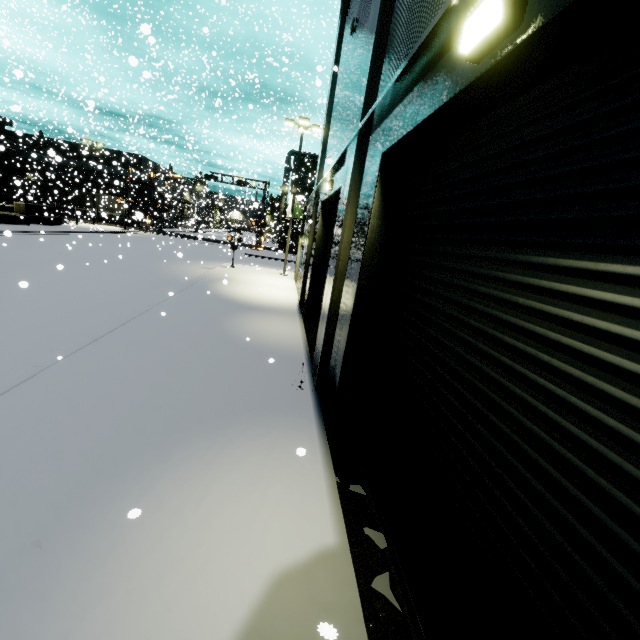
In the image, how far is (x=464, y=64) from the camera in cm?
255

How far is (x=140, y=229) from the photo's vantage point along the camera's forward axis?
46062mm

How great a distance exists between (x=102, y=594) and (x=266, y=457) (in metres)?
2.16

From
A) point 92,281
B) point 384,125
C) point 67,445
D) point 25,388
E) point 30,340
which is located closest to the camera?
point 67,445

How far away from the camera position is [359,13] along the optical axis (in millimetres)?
8586

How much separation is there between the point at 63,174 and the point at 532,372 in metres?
64.7

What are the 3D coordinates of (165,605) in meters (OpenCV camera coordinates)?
(-1.26, 2.32, 2.60)

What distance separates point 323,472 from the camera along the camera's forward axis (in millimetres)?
4355

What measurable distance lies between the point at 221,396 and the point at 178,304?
6.68 meters

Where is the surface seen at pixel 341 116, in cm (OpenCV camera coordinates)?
(64, -610, 959)

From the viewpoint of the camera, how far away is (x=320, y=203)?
1258cm

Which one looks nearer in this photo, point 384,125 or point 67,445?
point 67,445

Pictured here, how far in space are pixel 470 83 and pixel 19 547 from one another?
213 inches

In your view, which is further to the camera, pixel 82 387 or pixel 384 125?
pixel 82 387

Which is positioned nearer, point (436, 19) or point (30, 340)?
point (436, 19)

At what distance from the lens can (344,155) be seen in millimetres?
6957

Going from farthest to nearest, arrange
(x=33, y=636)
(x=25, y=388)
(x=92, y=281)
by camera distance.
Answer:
(x=92, y=281)
(x=25, y=388)
(x=33, y=636)

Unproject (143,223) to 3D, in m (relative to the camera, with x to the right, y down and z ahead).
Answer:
(-29.78, -16.28, 54.00)

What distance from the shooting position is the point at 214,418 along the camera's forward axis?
516cm

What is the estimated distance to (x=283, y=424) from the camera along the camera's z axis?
528 cm

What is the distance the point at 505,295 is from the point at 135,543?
3.90 metres

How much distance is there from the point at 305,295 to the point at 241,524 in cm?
1113

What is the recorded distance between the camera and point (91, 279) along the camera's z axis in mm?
14023
